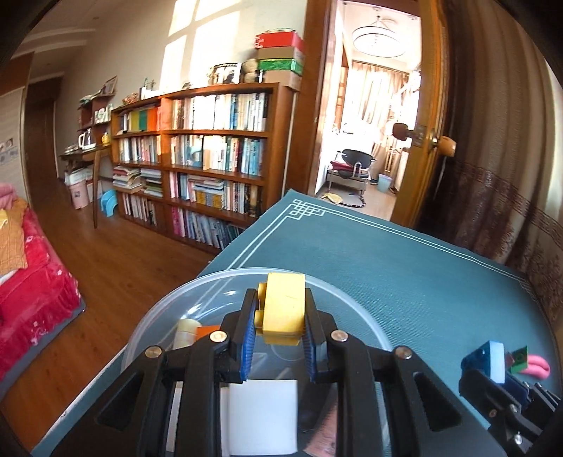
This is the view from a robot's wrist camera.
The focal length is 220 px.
Is the spot at pixel (183, 216) farther from the camera than the teal table mat at (405, 253)? Answer yes or no.
Yes

Which is nearer to us in this shot, the yellow toy block at (283, 304) or the bookshelf at (211, 155)?
The yellow toy block

Compute the depth of the spot at pixel (274, 225) in camera coordinates.
37.6 cm

Compute the depth of the spot at pixel (254, 397) in camera coordinates.
11.2 cm

Now determine: the spot at pixel (288, 90) or the spot at pixel (342, 137), which is farther from the camera?
The spot at pixel (342, 137)

